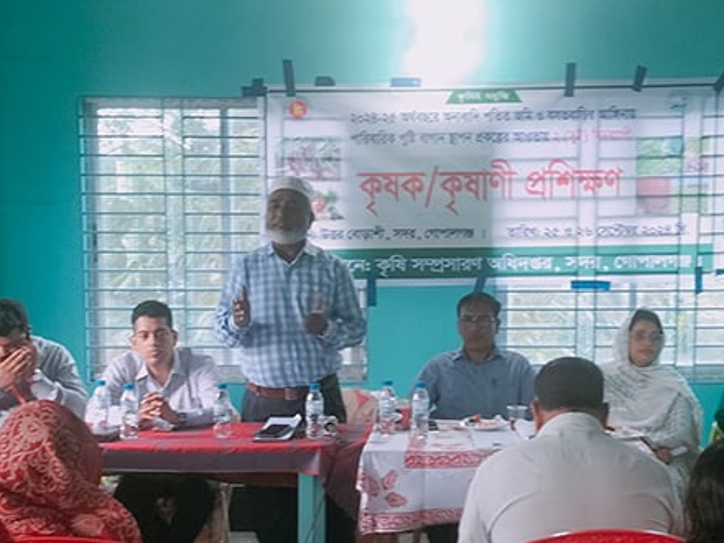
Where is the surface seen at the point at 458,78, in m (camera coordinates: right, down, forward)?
(0.47, -0.94, 5.46)

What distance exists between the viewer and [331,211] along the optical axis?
551 cm

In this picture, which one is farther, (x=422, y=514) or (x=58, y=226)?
(x=58, y=226)

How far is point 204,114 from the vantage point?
5.56 metres

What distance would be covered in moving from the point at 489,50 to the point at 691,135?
109 cm

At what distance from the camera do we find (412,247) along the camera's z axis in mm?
5508

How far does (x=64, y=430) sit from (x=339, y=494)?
1.64m

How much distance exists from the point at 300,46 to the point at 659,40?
176cm

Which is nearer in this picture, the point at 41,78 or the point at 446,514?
the point at 446,514

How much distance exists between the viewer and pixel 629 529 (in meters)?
2.37

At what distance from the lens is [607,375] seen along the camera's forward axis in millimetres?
4618

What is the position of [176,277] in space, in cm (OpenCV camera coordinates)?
(-94, 3, 559)

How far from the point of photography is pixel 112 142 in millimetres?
5592

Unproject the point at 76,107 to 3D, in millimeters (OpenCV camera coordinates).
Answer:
(-1414, -803, 5527)

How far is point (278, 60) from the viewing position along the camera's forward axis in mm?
5507

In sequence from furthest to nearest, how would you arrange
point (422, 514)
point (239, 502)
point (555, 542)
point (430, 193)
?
point (430, 193), point (239, 502), point (422, 514), point (555, 542)

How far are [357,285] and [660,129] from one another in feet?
5.53

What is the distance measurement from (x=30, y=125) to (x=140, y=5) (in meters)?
0.81

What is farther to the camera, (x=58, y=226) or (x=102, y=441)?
(x=58, y=226)

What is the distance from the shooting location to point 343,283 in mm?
4738

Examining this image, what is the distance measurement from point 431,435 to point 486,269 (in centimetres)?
168

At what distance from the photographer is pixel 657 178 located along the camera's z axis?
5.46 meters

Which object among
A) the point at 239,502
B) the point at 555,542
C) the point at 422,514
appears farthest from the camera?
the point at 239,502
